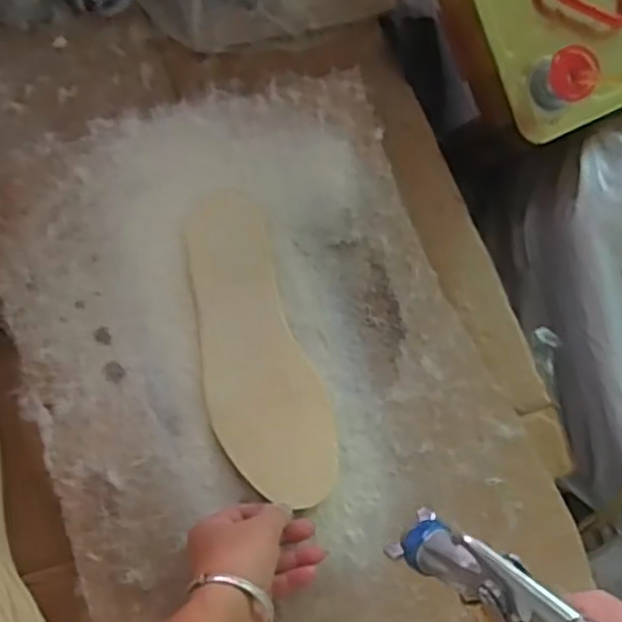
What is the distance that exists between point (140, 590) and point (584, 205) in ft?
1.651

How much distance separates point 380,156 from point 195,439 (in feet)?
0.983

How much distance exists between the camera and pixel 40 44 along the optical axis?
70.5 cm

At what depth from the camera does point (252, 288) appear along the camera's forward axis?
59.2 centimetres

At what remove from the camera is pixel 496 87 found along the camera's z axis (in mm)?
672

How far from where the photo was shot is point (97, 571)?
1.690 feet

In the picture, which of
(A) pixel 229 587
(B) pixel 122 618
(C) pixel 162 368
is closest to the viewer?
(A) pixel 229 587

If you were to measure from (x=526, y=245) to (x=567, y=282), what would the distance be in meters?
0.094

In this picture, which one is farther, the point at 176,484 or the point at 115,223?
the point at 115,223

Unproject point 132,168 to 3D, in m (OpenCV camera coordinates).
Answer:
(-0.153, -0.120, 0.616)

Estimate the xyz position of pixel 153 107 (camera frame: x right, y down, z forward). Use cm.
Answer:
(-13.8, -17.6, 63.8)

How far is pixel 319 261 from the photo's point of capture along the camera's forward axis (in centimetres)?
61.2

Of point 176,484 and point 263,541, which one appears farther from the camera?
point 176,484

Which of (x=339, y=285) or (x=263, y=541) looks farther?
(x=339, y=285)

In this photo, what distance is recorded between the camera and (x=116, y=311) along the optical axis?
580mm

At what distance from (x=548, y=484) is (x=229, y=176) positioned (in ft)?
1.218

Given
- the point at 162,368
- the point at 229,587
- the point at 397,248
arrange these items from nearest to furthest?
the point at 229,587 < the point at 162,368 < the point at 397,248

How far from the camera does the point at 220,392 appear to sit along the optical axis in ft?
1.851

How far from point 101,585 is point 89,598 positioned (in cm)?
1.3

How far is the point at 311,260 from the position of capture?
61.1 cm

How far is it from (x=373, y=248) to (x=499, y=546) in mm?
269

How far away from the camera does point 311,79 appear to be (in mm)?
669

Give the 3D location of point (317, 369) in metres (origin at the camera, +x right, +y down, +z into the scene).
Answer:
(0.005, 0.049, 0.580)
